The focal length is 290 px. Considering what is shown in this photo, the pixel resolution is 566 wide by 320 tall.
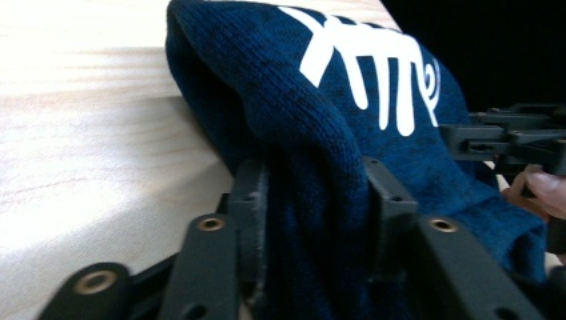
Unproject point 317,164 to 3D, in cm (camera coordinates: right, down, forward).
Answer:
(0.9, 0.1, 7.6)

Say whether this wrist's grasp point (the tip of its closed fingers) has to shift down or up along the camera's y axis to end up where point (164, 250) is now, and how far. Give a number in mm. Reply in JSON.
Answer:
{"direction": "down", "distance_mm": 21}

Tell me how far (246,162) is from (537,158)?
0.19 m

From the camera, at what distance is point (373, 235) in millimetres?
75

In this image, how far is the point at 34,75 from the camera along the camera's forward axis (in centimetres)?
9.3

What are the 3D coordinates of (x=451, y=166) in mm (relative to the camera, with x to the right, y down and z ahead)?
(87, 3, 148)

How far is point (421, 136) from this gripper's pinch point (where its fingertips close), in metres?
0.06

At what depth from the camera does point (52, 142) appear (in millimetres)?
88

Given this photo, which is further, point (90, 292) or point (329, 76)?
point (329, 76)

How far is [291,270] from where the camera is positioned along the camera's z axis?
0.08m

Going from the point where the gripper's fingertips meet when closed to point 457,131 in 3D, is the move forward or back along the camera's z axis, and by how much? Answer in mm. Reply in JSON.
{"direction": "forward", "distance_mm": 73}

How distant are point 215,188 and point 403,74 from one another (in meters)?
0.09

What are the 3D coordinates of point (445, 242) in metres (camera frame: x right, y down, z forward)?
(0.035, 0.018, 0.062)

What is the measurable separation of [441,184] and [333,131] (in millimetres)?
87

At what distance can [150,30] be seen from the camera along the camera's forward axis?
0.423ft

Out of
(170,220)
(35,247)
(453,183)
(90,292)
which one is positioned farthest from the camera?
(453,183)

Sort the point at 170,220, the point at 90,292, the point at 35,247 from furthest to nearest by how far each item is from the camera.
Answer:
the point at 170,220 → the point at 35,247 → the point at 90,292

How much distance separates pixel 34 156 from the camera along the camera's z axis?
0.08 meters

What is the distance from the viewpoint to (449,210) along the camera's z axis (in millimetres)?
129

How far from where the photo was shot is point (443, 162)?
0.14 metres

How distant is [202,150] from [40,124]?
0.05 metres

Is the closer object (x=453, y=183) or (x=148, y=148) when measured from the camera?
(x=148, y=148)

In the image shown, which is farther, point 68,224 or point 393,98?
point 393,98

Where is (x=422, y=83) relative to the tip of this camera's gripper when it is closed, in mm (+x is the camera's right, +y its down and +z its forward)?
(57, -44, 25)

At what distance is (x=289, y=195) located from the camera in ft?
0.28

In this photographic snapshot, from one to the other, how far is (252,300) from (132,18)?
0.412 ft
